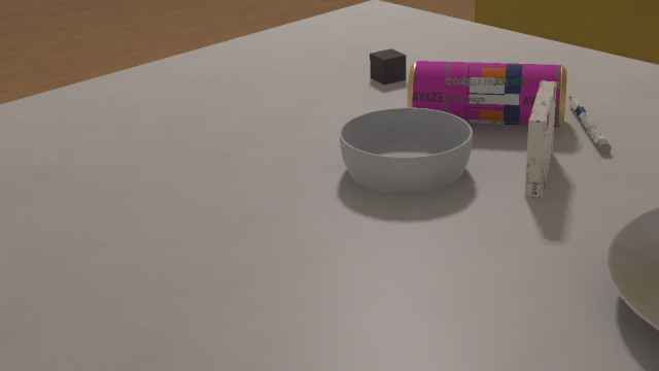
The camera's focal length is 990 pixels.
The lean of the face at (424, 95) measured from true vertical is 12 deg.
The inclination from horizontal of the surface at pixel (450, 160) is 87 deg.
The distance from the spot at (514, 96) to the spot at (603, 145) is 9 centimetres.
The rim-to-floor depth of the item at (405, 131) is 3 centimetres.
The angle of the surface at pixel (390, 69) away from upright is 0 deg.
